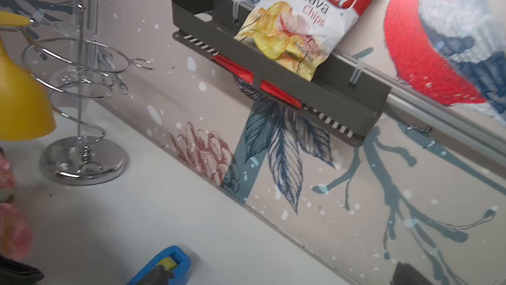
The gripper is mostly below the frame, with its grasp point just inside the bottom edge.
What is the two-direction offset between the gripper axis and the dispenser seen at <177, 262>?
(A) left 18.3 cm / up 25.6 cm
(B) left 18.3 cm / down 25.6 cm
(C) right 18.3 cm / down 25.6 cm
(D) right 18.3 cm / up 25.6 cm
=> B
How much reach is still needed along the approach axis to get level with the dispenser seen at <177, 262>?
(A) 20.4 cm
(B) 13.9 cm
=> A
